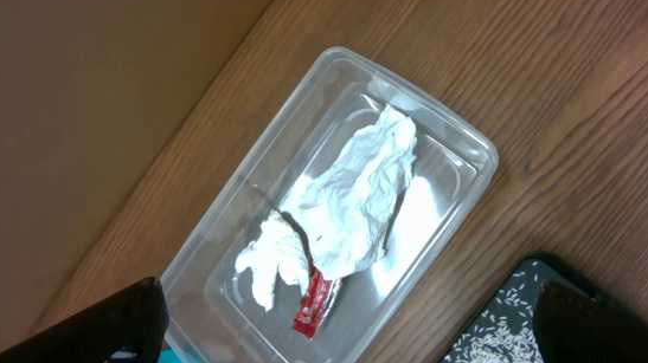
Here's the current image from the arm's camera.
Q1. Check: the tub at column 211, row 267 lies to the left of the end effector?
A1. yes

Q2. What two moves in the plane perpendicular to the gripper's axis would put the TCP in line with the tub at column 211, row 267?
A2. 6.4 in to the left, 9.0 in down

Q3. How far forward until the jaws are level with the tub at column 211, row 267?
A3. 11.0 in

